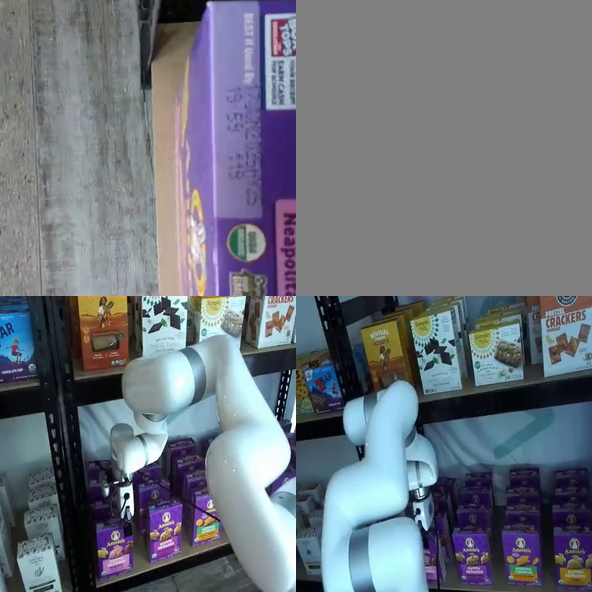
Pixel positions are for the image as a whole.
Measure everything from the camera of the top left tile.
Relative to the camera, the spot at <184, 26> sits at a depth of 341 mm.
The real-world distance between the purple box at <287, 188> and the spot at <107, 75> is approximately 292 mm.
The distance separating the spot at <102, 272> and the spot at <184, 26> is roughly 195 mm.
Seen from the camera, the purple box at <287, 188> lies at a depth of 136 mm.
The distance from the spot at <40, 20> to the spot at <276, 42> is 307 mm.
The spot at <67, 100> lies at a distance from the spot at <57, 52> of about 39 mm.
